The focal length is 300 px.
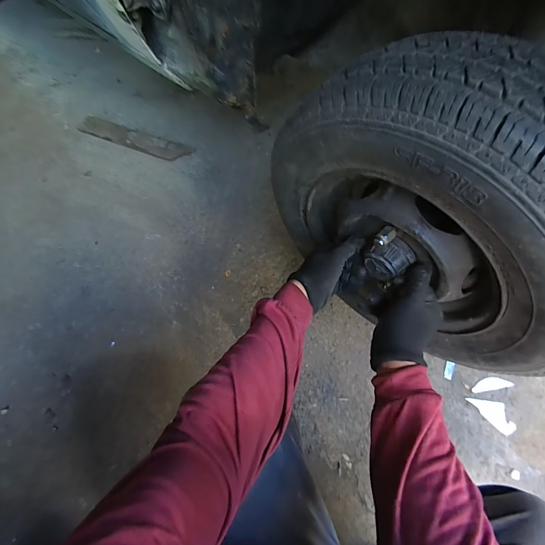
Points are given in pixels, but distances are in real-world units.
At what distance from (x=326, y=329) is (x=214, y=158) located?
745 mm

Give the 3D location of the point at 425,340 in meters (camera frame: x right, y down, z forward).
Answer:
(0.210, 0.094, 0.407)

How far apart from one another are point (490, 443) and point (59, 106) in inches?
74.74

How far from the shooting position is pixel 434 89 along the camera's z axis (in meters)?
0.262

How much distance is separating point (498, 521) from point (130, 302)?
0.917 metres

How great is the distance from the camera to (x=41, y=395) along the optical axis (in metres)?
0.784

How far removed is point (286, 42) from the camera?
0.554 meters

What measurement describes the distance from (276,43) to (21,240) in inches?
38.88

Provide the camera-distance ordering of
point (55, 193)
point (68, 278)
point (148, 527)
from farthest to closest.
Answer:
point (55, 193) > point (68, 278) > point (148, 527)

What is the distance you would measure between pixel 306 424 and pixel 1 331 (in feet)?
2.933

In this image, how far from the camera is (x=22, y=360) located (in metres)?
0.817

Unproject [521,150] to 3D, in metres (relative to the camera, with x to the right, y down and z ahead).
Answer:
(0.201, -0.099, 0.239)

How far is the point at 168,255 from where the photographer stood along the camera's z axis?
37.60 inches

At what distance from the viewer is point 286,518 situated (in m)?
0.382

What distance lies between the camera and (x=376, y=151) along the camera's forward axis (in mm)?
326

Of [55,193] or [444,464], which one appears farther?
[55,193]

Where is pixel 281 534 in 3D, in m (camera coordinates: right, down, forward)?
(0.012, 0.323, 0.365)

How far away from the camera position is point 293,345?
0.410 m

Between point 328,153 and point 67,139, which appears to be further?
point 67,139

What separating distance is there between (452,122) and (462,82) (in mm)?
35

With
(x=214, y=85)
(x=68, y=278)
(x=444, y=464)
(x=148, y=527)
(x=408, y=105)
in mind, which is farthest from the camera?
(x=68, y=278)

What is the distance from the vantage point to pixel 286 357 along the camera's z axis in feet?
1.307

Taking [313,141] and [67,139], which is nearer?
[313,141]
